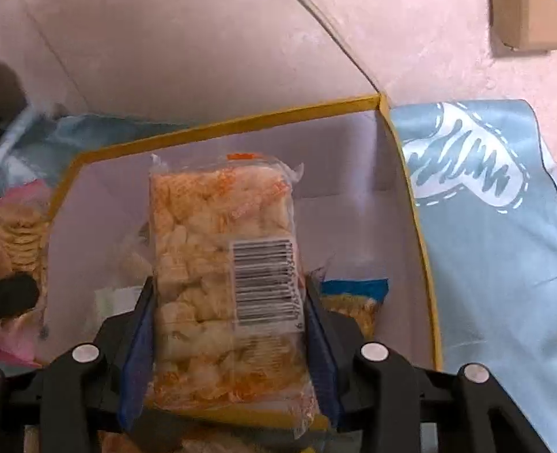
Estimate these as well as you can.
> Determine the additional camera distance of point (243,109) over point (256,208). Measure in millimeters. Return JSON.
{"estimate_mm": 264}
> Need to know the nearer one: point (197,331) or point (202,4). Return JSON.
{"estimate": "point (197,331)"}
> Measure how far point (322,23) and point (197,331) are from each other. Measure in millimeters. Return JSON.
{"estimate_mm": 292}
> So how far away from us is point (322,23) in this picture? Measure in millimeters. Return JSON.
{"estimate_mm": 287}
